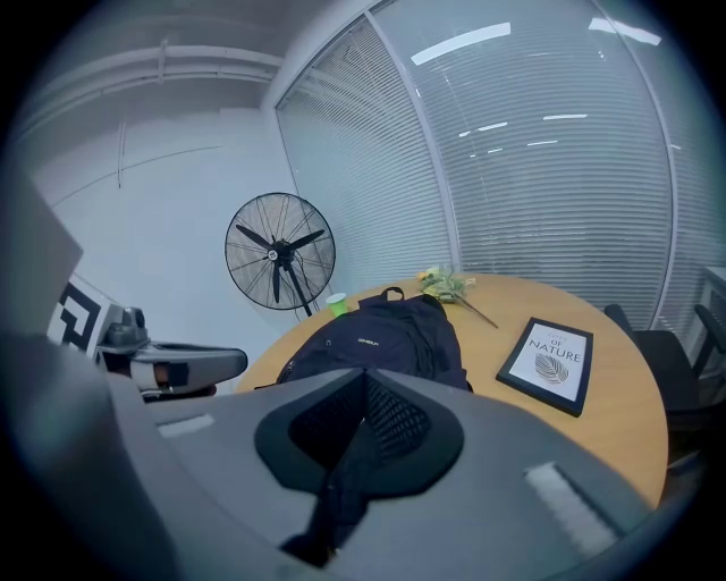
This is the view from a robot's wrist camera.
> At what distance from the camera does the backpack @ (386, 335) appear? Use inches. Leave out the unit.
14.7
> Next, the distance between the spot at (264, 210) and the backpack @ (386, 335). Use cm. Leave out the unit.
105.0
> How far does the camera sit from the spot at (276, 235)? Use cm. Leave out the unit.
100.4
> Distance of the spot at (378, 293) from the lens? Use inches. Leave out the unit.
28.6
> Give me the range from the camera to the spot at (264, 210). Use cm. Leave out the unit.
92.5
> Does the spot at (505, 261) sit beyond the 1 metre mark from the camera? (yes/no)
no
